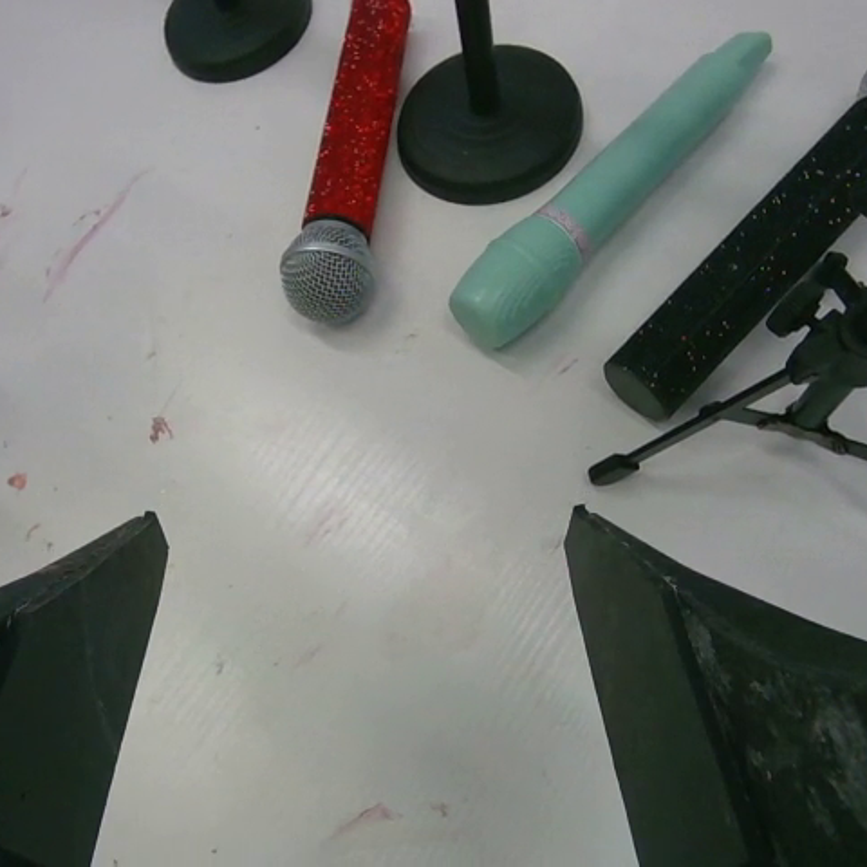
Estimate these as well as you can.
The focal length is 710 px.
Operator: Relative to where the hand is now, is the red microphone located at (326,266) left or right? Answer in JSON.
Robot: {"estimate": "left"}
Operator: from the fingertips, is the tripod stand located at (860,347) under 30 centimetres away
Answer in JSON.
Robot: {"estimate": true}
Operator: how far in front of the tool tip is the red microphone located at (326,266), along the approach
I need it in cm. Answer in JSON.
Robot: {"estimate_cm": 21.8}
Operator: Is the glittery red handle located at (358,127) within 3 centimetres of the gripper's line of approach? Answer in JSON.
Robot: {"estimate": false}
Operator: Tell me the distance between the camera and the glittery red handle located at (358,127). I need it in cm. Answer in JSON.
Robot: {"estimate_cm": 40.6}
